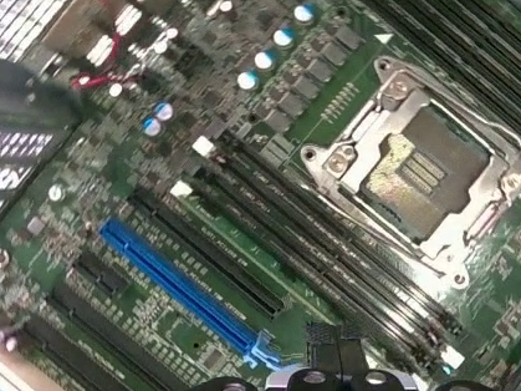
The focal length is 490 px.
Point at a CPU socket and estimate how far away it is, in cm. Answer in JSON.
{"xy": [425, 172], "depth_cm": 23.7}
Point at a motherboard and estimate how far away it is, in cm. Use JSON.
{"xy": [348, 140], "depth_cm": 23.5}
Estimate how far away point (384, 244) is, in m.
0.238
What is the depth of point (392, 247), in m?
0.235
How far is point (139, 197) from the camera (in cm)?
22.8
